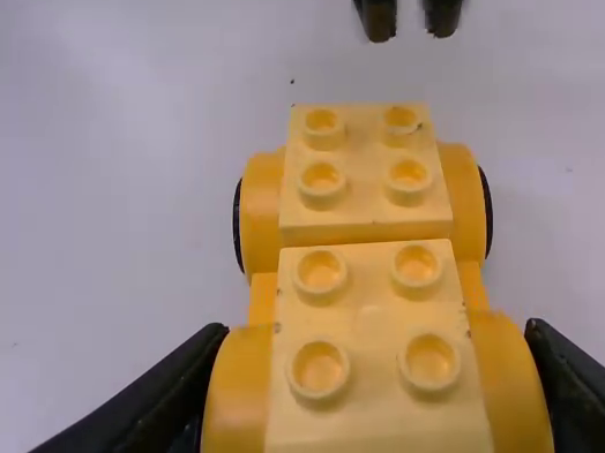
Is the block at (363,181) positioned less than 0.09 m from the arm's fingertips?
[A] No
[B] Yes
B
